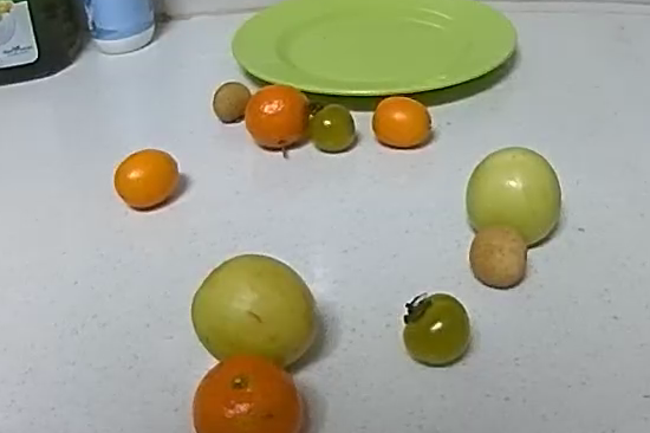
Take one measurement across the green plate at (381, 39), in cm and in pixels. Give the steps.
True span ~ 22.4 cm
Opposite edges: (233, 41), (514, 41)
Span in pixels = 514 - 233 = 281 px
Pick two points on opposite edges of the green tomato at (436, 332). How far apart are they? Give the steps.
True span ~ 3.1 cm
Opposite edges: (436, 293), (436, 366)
Span in pixels = 366 - 293 = 73 px
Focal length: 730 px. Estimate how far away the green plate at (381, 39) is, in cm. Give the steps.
Depth = focal length * true span / span in pixels = 730 * 22.4 / 281 = 58.2 cm
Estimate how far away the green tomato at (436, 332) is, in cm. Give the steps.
Depth = focal length * true span / span in pixels = 730 * 3.1 / 73 = 31.0 cm
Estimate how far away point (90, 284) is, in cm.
35.7
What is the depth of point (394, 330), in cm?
33.3
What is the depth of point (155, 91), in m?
0.53
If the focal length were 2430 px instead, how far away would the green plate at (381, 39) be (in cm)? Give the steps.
Depth = focal length * true span / span in pixels = 2430 * 22.4 / 281 = 193.7 cm
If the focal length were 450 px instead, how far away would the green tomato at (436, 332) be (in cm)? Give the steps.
Depth = focal length * true span / span in pixels = 450 * 3.1 / 73 = 19.1 cm
